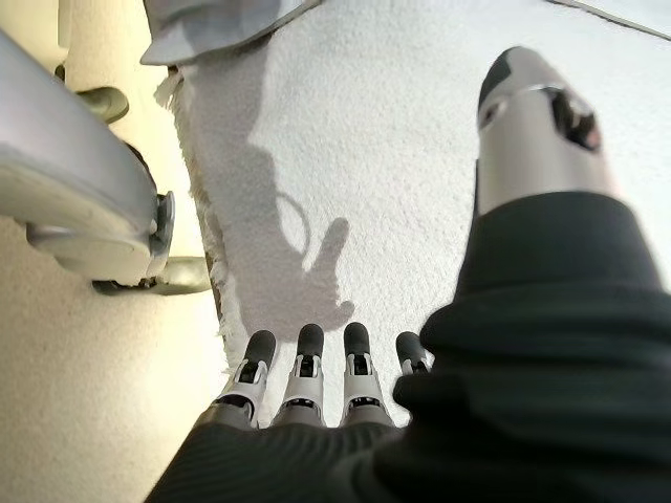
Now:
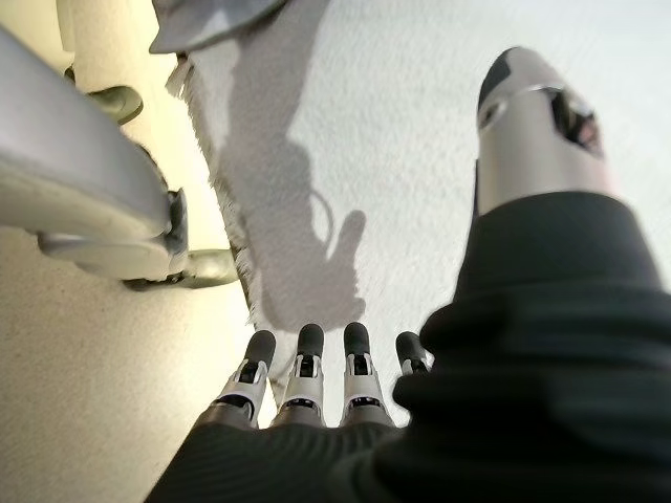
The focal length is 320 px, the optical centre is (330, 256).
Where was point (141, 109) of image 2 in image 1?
[126, 112]
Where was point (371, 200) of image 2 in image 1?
[343, 223]
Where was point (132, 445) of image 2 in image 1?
[89, 455]
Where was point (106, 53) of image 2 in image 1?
[95, 57]
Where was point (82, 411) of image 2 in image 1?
[38, 417]
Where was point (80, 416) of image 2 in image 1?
[36, 422]
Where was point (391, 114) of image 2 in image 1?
[366, 146]
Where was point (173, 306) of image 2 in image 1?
[143, 313]
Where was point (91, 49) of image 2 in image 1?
[81, 52]
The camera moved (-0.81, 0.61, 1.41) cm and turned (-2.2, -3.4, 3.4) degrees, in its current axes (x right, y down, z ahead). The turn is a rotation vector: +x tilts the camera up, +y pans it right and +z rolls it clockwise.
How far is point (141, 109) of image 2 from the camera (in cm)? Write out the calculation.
In image 1: (126, 112)
Lens distortion: small
Corrected for the turn = (126, 112) rotated by (2.2, 3.4, -3.4) degrees = (140, 114)
Parallax in y = 114 - 109 = 5 px, too small to triangulate
Estimated depth ≈ 58.3 cm
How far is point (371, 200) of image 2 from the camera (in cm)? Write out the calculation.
In image 1: (343, 223)
Lens distortion: small
Corrected for the turn = (343, 223) rotated by (2.2, 3.4, -3.4) degrees = (360, 209)
Parallax in x = 360 - 371 = -11 px
Pixels from centre = 360 - 330 = 30 px
Depth = (focal length * move right - pixels from centre * move ahead) / parallax = (320 * (-0.81) - 30 * 1.41) / (-11) = (-259.2 - 42.3) / (-11) = -301.5 / (-11) = 27.4 cm
